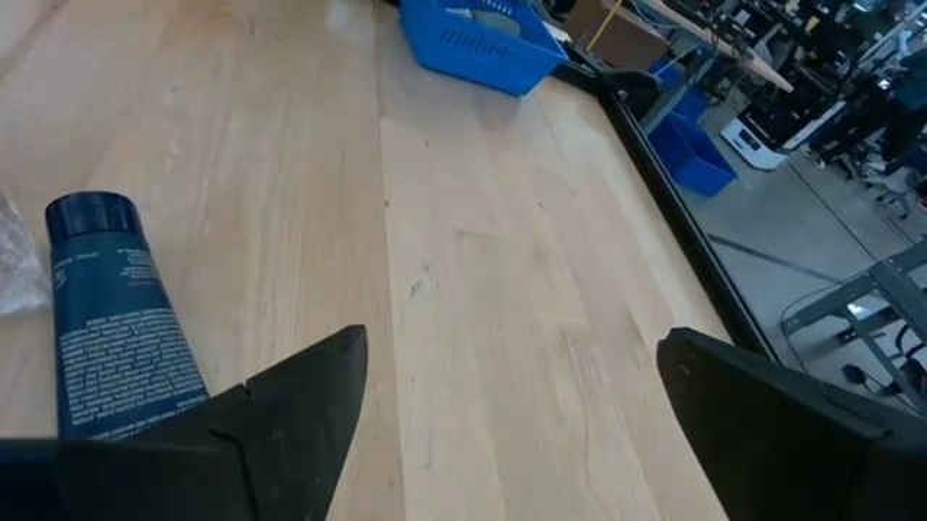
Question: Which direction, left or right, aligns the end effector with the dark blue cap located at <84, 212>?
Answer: Left

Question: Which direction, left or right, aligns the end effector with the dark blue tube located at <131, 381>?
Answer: Left

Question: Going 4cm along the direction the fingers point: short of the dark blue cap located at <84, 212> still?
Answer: Yes

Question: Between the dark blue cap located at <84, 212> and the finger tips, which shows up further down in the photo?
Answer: The finger tips

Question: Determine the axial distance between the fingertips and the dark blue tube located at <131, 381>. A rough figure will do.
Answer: 4cm

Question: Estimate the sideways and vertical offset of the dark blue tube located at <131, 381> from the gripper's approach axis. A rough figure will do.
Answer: Left by 12cm; down by 3cm

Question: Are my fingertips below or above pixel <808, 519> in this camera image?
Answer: Above

